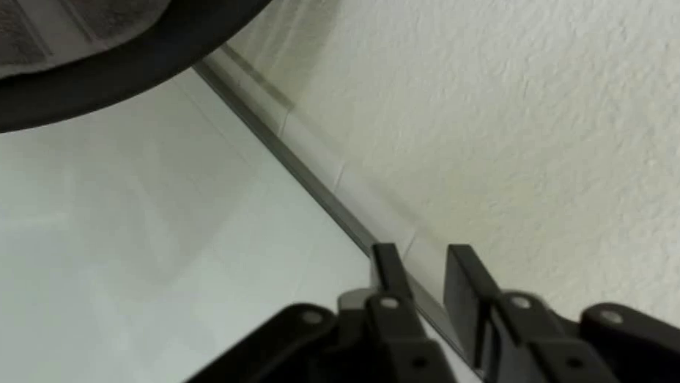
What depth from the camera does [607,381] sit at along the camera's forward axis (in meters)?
0.092

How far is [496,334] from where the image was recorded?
0.129m

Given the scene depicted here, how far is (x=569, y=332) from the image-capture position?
12.3 cm

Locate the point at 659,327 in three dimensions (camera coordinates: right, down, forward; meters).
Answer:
(0.069, 0.029, 0.116)

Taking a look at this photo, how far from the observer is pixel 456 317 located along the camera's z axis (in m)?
0.164

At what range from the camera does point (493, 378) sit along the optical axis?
0.433 ft

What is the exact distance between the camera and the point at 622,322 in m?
0.117

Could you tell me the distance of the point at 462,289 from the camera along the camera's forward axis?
156 millimetres

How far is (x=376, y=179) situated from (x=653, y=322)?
0.509 meters

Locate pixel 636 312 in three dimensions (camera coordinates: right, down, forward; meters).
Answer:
(0.067, 0.028, 0.122)

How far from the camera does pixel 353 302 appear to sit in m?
0.139

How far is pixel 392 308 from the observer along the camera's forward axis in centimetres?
12.4

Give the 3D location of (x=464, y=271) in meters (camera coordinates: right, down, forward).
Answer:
(0.036, 0.023, 0.155)
